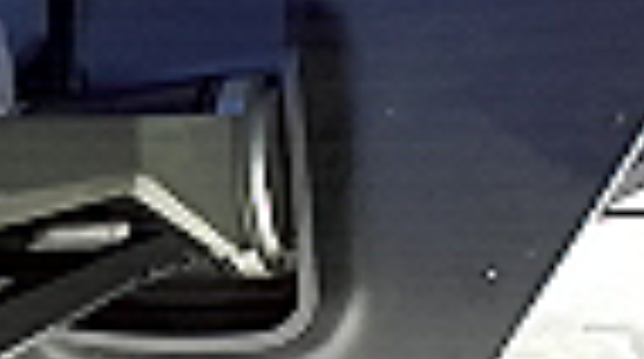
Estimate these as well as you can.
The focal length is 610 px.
Relative to the camera, the spot at x=545, y=226 sits at a depth of 0.381 m.
The real-world distance between the spot at x=545, y=226 and the spot at x=132, y=342 is approximately 0.279 m.
The distance from the spot at x=77, y=355 to the spot at x=10, y=199 is 0.319 m.
Seen from the camera, the spot at x=247, y=220 lies at a depth of 0.333 m.
The spot at x=77, y=355 appears at a camera distance of 0.453 m.
